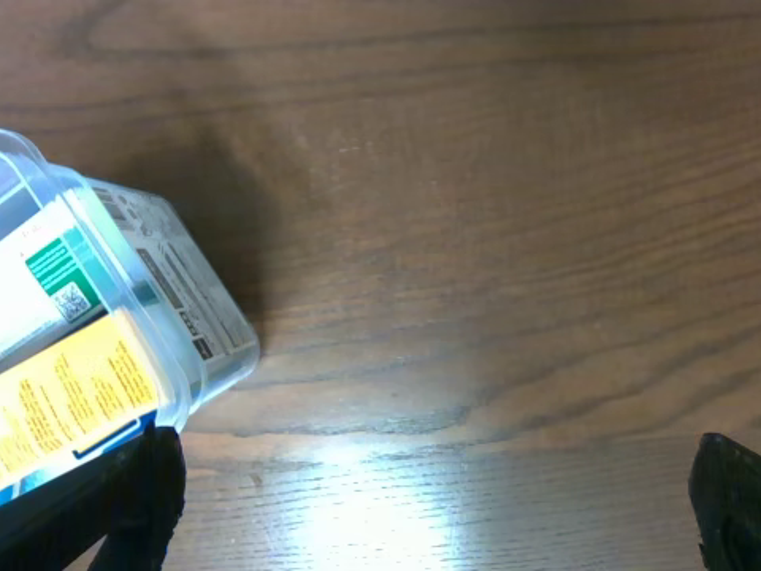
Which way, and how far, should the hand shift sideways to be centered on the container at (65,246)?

Left by 142 mm.

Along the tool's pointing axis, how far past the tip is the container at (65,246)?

About 110 mm.

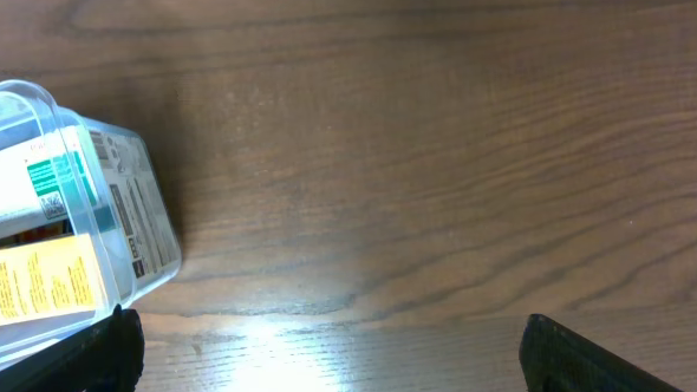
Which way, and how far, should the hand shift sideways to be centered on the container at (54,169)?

Left by 136 mm.

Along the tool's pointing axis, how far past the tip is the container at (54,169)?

About 104 mm.

